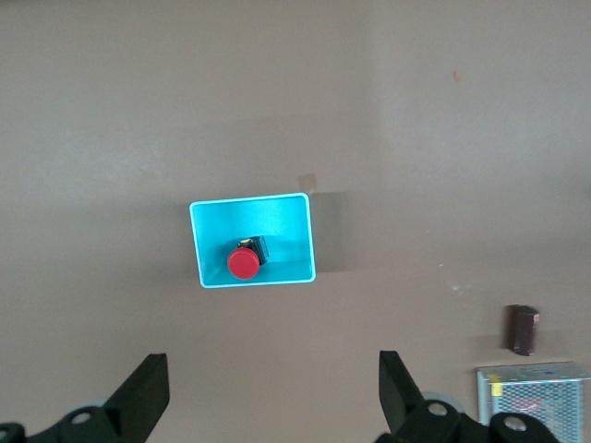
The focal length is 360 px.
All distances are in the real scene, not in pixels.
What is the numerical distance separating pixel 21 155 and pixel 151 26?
0.881 ft

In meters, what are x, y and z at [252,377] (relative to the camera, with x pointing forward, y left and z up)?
(0.545, 0.070, -0.233)

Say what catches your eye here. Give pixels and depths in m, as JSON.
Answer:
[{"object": "red button", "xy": [244, 263], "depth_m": 0.432}, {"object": "cyan box", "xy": [199, 248], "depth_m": 0.444}]

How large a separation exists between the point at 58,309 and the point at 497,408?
659 mm

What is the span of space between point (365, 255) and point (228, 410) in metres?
0.33

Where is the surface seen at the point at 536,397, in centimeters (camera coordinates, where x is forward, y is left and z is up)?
(47.3, -31.7, -22.9)

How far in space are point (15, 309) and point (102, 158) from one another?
11.42 inches

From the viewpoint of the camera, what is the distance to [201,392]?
55.7 cm

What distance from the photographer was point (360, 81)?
459mm

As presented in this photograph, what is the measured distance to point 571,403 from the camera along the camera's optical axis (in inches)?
18.56

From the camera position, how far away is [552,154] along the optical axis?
1.488 ft

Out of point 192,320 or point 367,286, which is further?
point 192,320

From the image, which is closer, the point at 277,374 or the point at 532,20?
the point at 532,20

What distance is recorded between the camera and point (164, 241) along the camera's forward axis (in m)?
0.52

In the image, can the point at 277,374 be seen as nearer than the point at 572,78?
No

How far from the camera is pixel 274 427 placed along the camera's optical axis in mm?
556

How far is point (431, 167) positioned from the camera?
18.49 inches

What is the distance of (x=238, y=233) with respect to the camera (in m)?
0.51
